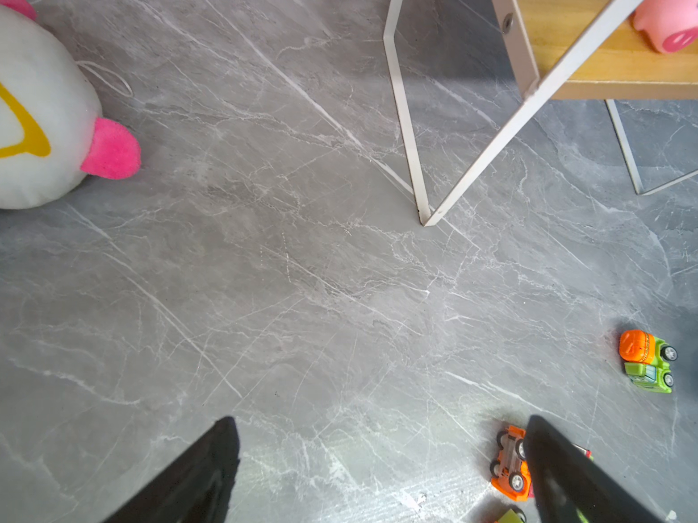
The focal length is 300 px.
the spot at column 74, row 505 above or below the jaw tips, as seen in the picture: below
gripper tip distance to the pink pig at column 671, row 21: 0.22 m
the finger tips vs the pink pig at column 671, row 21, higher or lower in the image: lower
